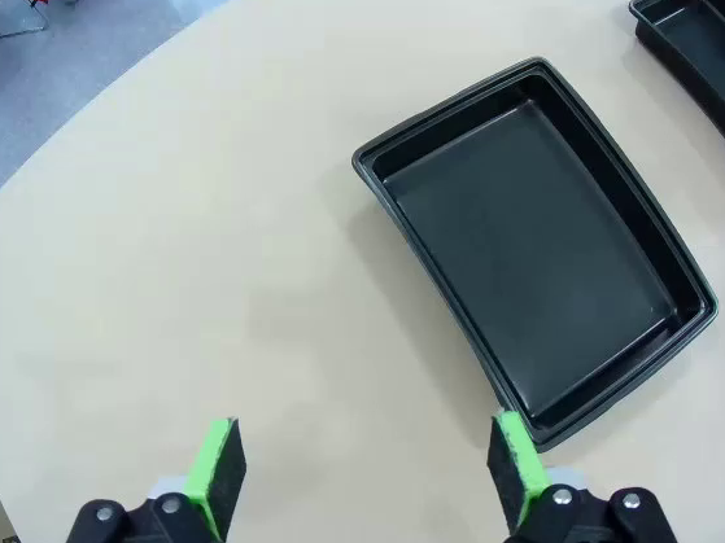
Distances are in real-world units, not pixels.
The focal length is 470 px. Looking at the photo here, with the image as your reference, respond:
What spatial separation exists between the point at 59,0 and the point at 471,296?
2.28 m

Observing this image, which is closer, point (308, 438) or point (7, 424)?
point (308, 438)

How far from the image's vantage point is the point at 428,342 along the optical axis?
10.19 inches

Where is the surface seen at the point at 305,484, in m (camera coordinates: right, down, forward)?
(-0.033, 0.123, 0.251)

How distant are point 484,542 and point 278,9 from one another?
1.293 ft

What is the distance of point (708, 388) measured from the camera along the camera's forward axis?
22.9 cm

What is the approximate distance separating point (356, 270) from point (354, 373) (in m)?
0.06

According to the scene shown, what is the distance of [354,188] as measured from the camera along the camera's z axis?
28.2 cm

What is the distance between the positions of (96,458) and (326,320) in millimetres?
192

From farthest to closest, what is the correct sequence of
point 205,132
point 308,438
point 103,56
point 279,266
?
point 103,56 > point 205,132 > point 279,266 > point 308,438

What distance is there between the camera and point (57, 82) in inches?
55.60

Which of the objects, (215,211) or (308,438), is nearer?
(308,438)

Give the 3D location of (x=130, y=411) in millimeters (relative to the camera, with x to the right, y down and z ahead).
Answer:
(-153, 91, 273)

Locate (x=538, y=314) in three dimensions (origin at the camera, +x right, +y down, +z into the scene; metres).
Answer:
(0.100, 0.024, 0.253)

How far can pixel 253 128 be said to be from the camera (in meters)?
0.30

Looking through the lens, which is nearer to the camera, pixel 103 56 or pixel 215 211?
pixel 215 211

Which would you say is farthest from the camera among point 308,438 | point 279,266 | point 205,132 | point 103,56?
point 103,56

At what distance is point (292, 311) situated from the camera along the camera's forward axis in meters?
0.27

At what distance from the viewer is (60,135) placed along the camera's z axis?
12.91 inches

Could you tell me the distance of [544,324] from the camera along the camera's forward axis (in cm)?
25.1

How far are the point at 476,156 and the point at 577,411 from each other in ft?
0.53

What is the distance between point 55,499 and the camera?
0.27 meters

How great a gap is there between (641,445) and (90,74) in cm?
183.3
